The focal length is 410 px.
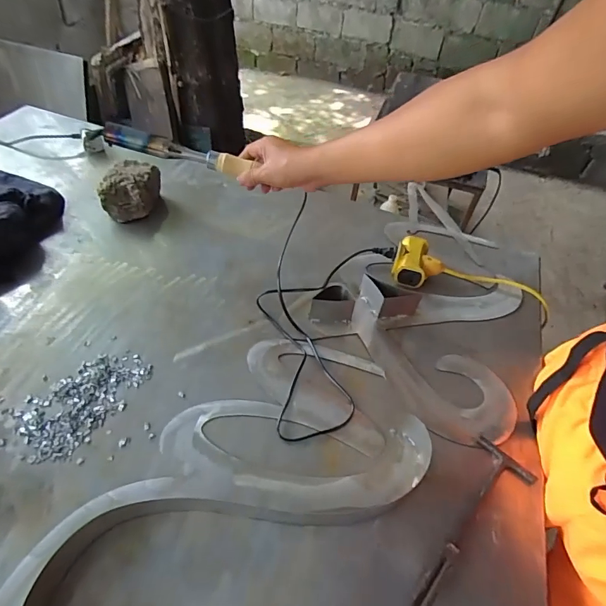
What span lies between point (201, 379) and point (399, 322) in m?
0.319

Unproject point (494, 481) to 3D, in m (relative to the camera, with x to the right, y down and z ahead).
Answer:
(0.238, 0.221, 0.504)

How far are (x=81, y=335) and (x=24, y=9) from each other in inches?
67.88

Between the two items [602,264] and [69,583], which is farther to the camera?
[602,264]

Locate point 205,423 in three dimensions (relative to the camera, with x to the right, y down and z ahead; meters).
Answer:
(-0.126, 0.155, 0.522)

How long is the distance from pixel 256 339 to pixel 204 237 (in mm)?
235

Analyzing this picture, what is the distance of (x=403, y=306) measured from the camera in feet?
2.198

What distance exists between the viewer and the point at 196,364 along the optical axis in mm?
581

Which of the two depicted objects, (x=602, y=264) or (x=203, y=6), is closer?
(x=203, y=6)

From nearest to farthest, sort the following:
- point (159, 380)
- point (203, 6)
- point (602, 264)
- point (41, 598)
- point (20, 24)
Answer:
point (41, 598), point (159, 380), point (203, 6), point (20, 24), point (602, 264)

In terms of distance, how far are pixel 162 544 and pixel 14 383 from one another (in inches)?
11.64

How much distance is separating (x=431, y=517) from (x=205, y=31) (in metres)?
1.627

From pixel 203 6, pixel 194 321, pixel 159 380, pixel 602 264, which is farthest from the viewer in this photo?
pixel 602 264

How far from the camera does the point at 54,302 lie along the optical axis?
629 mm

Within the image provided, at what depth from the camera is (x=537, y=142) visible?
37.0 cm

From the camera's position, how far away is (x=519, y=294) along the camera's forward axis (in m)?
0.701

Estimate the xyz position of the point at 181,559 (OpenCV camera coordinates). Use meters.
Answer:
(-0.128, 0.271, 0.429)

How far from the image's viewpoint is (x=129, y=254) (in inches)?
27.57

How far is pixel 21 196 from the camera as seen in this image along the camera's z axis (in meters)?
0.715

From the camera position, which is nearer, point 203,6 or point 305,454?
point 305,454

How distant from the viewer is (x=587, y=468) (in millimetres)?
427

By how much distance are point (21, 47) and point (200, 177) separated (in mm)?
1074

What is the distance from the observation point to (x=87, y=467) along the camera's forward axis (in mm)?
478
